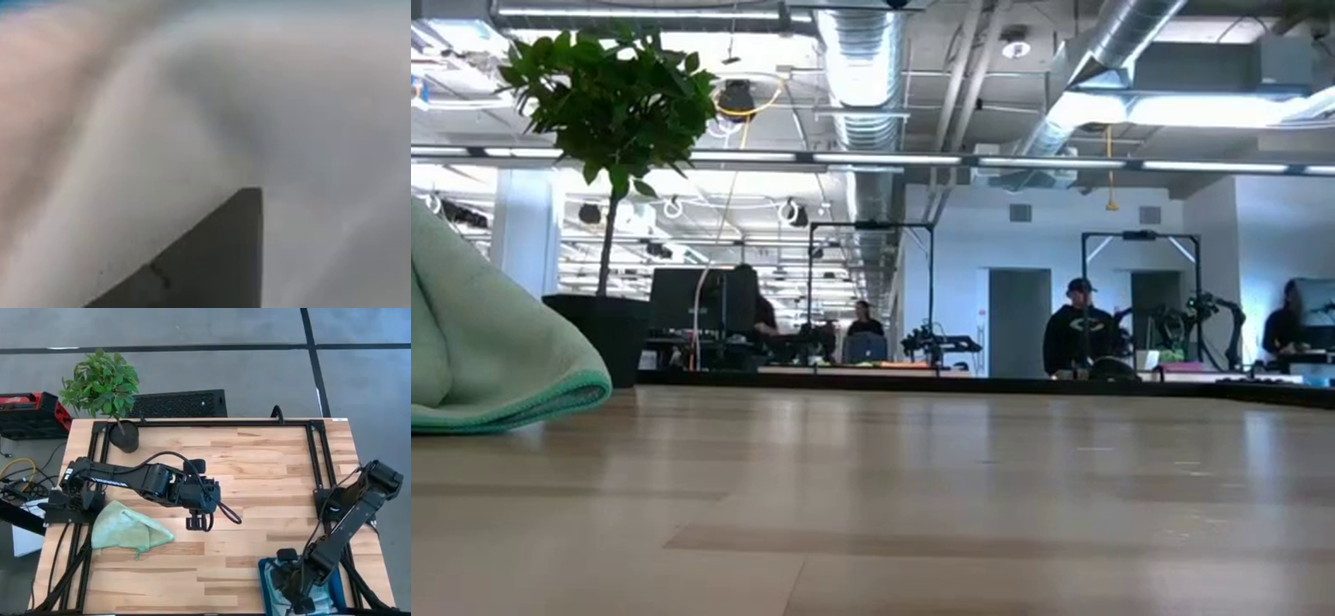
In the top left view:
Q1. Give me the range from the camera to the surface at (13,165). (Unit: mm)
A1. 117 millimetres

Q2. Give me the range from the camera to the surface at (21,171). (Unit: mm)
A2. 117 millimetres

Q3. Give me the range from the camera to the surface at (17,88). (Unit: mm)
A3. 115 millimetres

